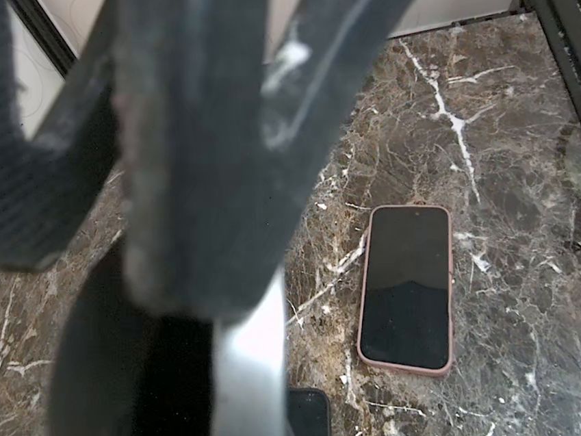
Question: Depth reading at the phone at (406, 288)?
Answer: About 42.8 cm.

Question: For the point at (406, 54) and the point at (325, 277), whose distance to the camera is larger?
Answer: The point at (406, 54).

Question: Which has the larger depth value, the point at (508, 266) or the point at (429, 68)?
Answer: The point at (429, 68).

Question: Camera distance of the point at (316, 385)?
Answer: About 41.3 cm.

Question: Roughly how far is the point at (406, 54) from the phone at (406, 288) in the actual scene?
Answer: About 31.5 cm.

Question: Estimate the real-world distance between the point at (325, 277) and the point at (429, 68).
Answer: About 29.0 cm.

